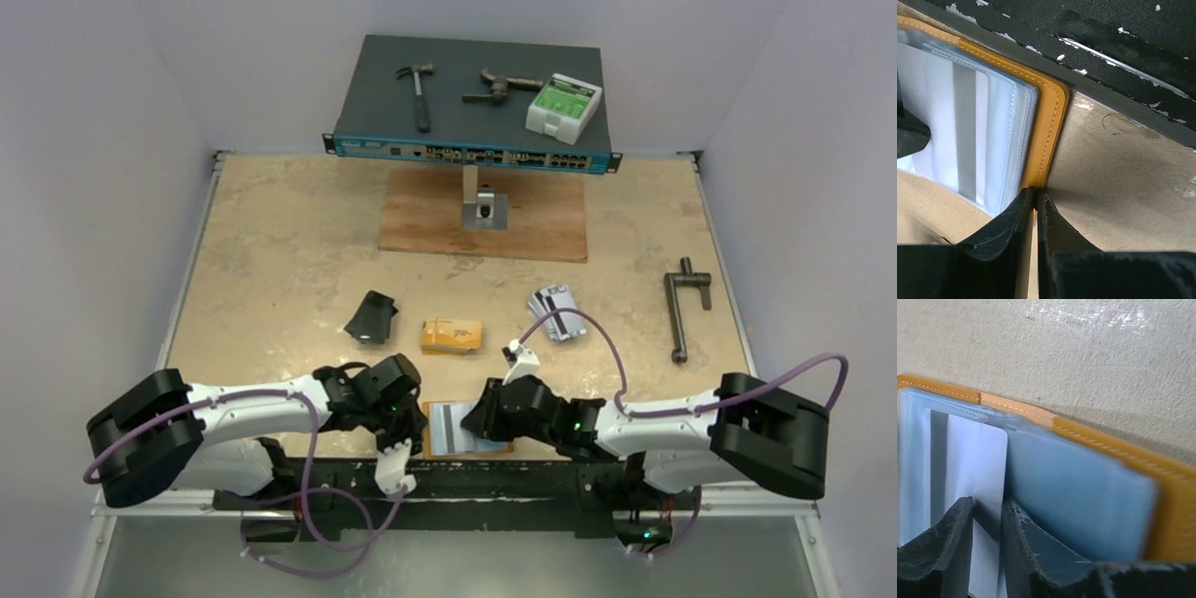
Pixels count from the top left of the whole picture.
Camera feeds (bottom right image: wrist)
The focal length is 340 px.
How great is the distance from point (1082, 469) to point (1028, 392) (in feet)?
0.134

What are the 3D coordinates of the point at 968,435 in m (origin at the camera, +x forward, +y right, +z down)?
(0.144, -0.034, -0.006)

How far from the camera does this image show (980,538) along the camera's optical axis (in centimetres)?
14.9

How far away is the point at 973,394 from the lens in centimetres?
15.2

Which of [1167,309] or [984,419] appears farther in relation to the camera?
[984,419]

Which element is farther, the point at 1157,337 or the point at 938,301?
the point at 938,301

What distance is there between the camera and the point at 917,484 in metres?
0.168

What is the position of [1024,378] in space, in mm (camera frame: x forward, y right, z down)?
(140, -9, -28)

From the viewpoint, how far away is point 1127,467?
11.6cm

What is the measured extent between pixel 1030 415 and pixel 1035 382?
1.3cm

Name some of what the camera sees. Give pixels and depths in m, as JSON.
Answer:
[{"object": "card", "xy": [977, 459], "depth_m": 0.143}]

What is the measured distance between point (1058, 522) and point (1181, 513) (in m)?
0.041

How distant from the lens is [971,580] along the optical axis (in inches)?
6.13

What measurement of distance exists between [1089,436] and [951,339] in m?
0.080

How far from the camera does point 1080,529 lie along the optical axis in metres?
0.124

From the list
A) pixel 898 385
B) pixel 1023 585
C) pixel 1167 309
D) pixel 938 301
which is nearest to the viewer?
pixel 1023 585

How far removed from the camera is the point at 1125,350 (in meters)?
0.118

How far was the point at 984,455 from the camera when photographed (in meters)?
0.140
